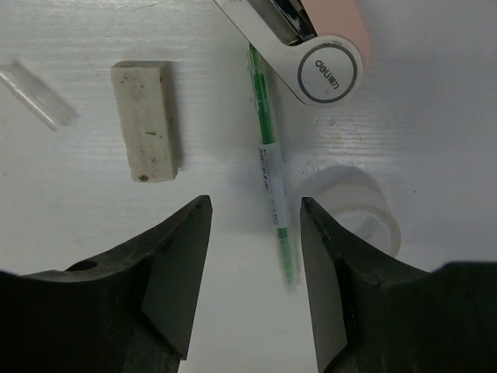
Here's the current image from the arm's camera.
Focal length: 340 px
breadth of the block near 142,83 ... 22 mm
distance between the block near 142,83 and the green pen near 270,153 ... 63 mm
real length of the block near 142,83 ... 54 mm
